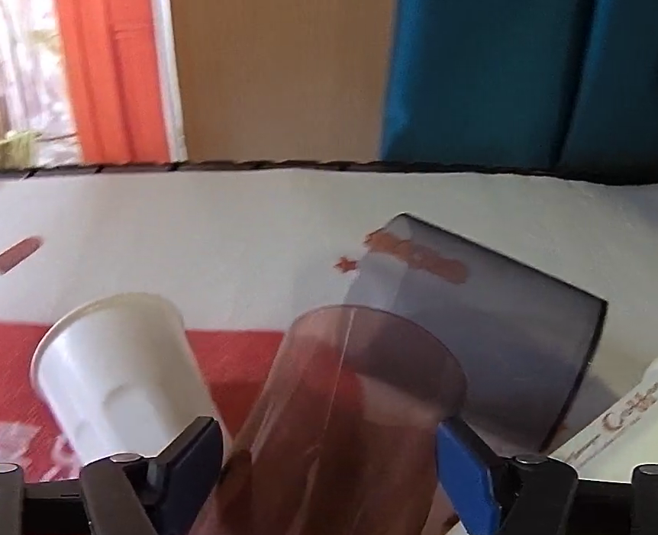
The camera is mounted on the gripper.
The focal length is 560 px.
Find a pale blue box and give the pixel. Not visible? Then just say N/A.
N/A

What's the 3D distance the spot at pixel (96, 238) to the spot at pixel (198, 347), in cm? Number only.
11.6

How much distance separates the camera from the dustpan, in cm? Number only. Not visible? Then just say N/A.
N/A

What is the depth value of the spot at pixel (191, 246), in cm? Number only.
31.8

